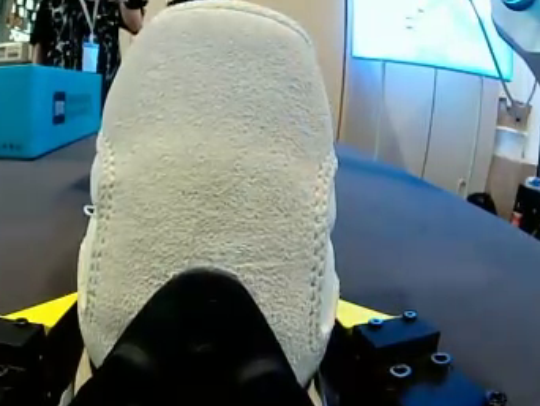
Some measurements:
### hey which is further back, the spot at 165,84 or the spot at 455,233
spot at 455,233

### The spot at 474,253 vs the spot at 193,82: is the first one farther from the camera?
Yes.

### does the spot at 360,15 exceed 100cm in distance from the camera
Yes.

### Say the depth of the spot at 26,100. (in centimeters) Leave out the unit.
35.8

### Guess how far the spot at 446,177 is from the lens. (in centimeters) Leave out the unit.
244.3

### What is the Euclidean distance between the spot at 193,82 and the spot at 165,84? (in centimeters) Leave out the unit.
0.8

